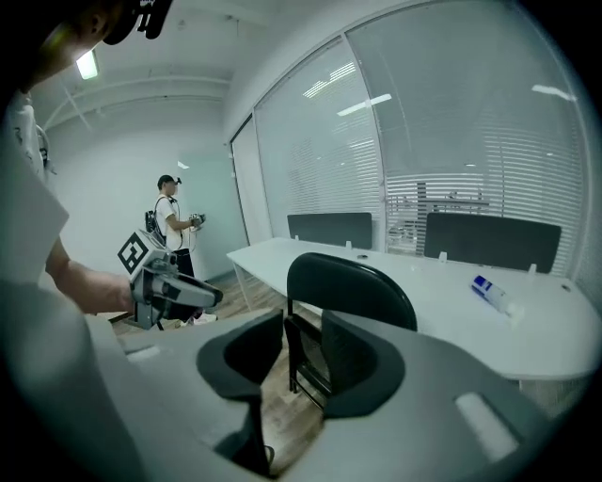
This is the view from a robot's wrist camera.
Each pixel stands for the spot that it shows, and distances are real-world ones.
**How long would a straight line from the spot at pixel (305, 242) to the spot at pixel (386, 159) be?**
844 millimetres.

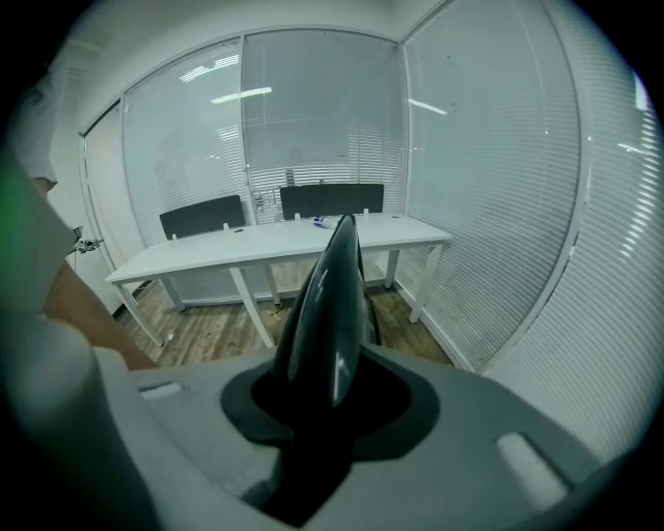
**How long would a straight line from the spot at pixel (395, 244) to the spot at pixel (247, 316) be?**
1368 millimetres.

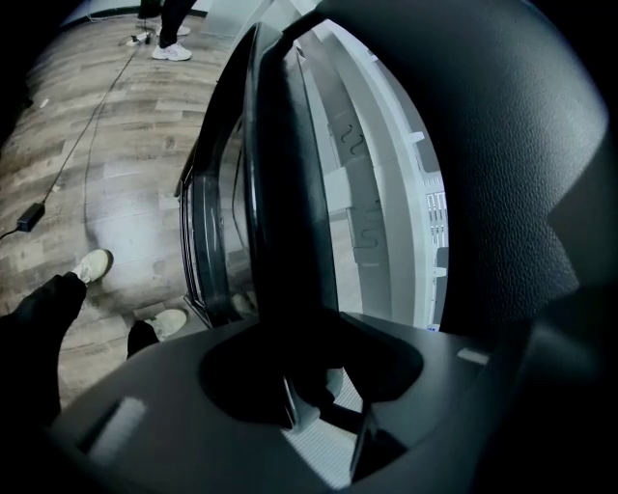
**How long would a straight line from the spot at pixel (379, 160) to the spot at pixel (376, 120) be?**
41 millimetres.

